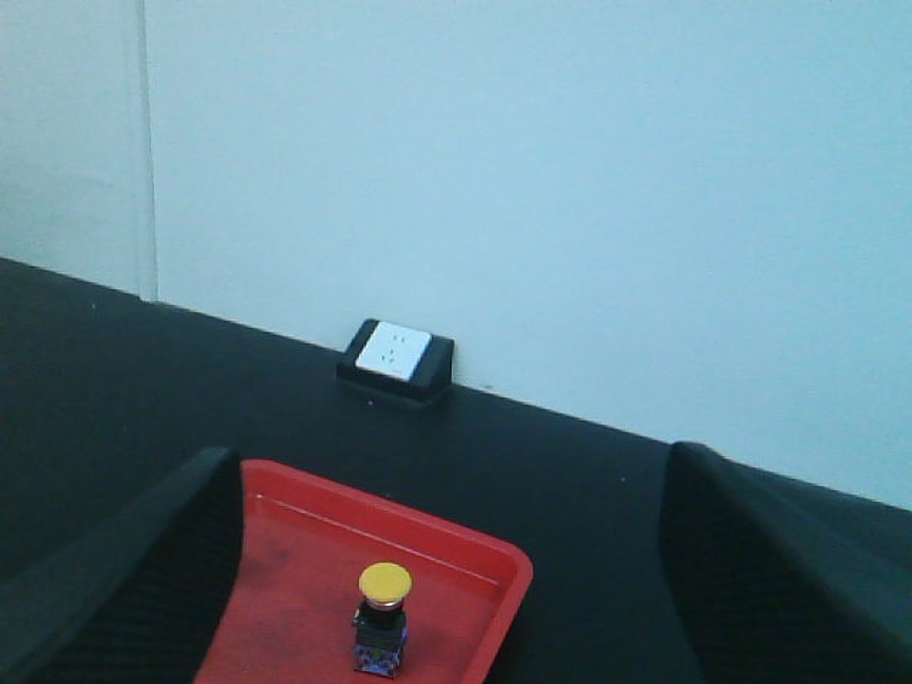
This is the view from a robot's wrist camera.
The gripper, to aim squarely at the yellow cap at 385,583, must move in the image down.
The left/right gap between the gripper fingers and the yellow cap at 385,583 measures 0.047 m left.
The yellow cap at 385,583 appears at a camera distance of 0.528 m.
